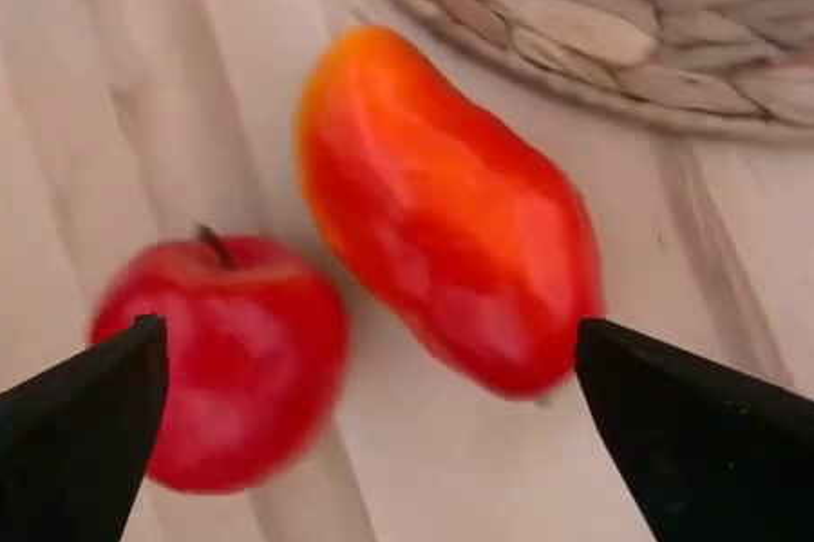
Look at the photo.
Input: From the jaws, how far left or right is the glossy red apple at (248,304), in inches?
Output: Left: 1.3 in
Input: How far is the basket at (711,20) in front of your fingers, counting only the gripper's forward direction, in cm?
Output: About 8.0 cm
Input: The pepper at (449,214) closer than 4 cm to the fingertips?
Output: Nope
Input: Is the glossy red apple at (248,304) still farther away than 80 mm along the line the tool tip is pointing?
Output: Nope
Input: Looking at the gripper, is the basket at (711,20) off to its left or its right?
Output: Right
